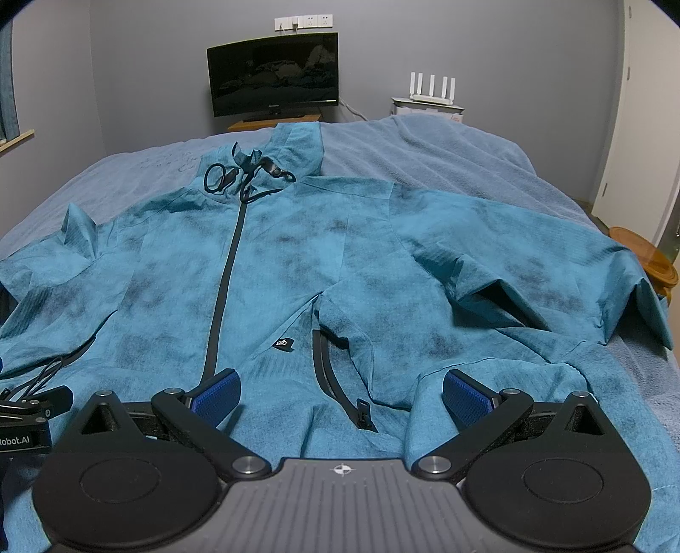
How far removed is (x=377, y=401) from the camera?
0.318 m

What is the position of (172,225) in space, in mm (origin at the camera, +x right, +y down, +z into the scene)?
(-356, -146, 570)

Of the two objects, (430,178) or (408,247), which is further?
(430,178)

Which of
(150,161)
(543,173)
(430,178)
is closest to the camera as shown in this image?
(430,178)

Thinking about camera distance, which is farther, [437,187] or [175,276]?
[437,187]

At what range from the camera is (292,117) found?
5.647 feet

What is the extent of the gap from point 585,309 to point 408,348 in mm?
286

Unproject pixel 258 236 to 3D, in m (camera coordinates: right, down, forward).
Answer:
(-0.156, -0.106, 0.542)

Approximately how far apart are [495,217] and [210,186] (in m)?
0.607

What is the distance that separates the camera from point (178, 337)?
1.232 feet

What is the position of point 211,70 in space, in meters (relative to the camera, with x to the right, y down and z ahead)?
(-0.815, -1.374, 1.438)

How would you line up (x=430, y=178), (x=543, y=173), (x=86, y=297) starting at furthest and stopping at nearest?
(x=543, y=173) > (x=430, y=178) > (x=86, y=297)

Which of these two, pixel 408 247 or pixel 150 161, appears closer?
pixel 408 247

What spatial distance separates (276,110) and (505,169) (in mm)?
1594

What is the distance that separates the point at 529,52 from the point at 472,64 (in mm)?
491

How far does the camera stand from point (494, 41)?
4.661 feet

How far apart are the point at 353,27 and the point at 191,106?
120.0cm

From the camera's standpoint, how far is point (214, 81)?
1.494 m

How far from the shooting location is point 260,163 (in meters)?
0.655

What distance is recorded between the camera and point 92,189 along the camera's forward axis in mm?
752

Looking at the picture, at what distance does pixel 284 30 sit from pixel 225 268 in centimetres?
189.5

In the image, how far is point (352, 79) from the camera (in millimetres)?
1667

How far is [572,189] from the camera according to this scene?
210.0cm
